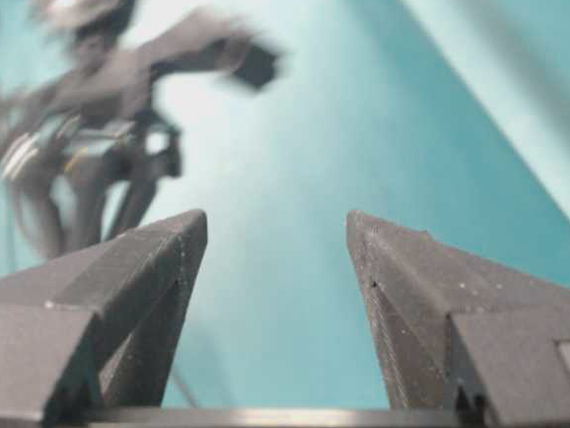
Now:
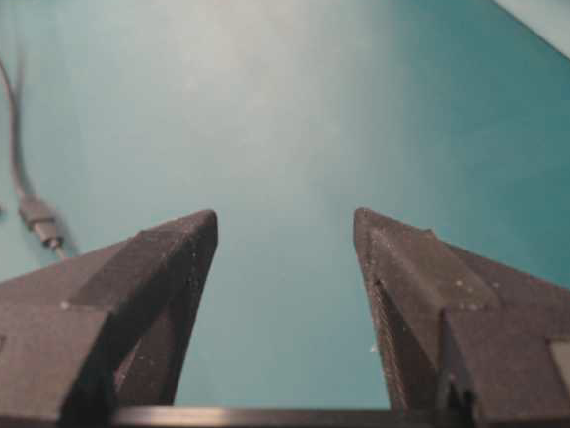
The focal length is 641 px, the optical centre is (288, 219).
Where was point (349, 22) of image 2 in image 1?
[369, 125]
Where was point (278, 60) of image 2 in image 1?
[306, 162]
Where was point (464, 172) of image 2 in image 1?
hidden
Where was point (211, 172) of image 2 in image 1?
[255, 293]
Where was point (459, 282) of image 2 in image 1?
on the gripper
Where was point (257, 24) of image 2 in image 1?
[284, 112]
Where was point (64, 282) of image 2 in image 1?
on the gripper
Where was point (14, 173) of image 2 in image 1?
hidden
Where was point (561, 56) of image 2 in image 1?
[547, 199]
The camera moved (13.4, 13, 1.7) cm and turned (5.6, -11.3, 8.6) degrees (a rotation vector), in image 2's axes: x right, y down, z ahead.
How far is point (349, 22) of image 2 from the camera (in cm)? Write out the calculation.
Same point in image 1: (369, 125)
Lens distortion: small
Without the rotation = (369, 125) rotated by (-5.6, 11.3, -8.6) degrees = (489, 164)
Shift in y = 164 - 22 = 142 px
Pixels from centre = 164 - 219 = -55 px
Depth = (focal length * move down - pixels from centre * move ahead) / shift = (641 * 13 - (-55) * 1.7) / 142 = (8333 - (-93.5)) / 142 = 8426.5 / 142 = 59.3 cm
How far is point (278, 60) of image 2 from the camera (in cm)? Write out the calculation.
Same point in image 1: (306, 162)
Lens distortion: small
Without the rotation = (306, 162) rotated by (-5.6, 11.3, -8.6) degrees = (430, 212)
Shift in x = 430 - 278 = 152 px
Pixels from centre = 430 - 288 = 142 px
Depth = (focal length * move right - pixels from centre * move ahead) / shift = (641 * 13.4 - 142 * 1.7) / 152 = (8589.4 - 241.4) / 152 = 8348 / 152 = 54.9 cm
